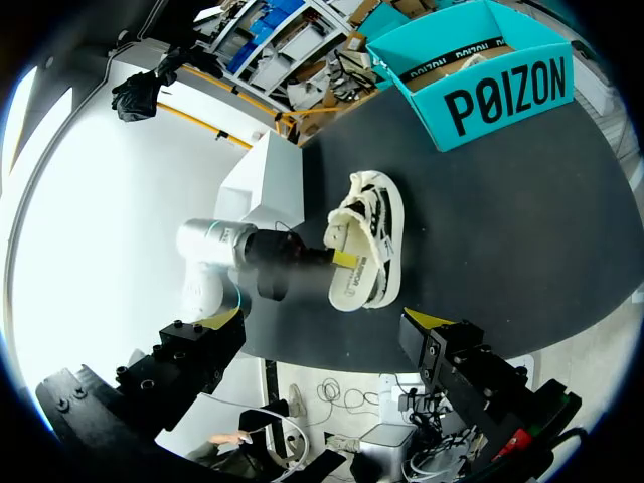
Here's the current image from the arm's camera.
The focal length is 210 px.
Q1. For this image, determine the depth of point column 473, row 138.
A: 29 centimeters B: 52 centimeters C: 170 centimeters D: 94 centimeters
A1. A: 29 centimeters

Q2. How long would a straight line from point column 206, row 194 to point column 473, row 138 be?
A: 271 centimeters B: 183 centimeters
A2. B: 183 centimeters

Q3. In this image, which is closer: point column 320, row 225 or point column 318, row 382?
A: point column 318, row 382 B: point column 320, row 225
A3. B: point column 320, row 225

Q4. i need the depth for point column 374, row 406
A: 50 centimeters B: 180 centimeters C: 95 centimeters
A4. C: 95 centimeters

Q5. From this vantage point, how far off is point column 247, row 239?
A: 36 centimeters B: 76 centimeters C: 159 centimeters
A5. A: 36 centimeters

Q6. Can you tell me whether point column 404, row 180 or point column 206, row 194 is closer to the camera?
A: point column 404, row 180 B: point column 206, row 194
A6. A: point column 404, row 180

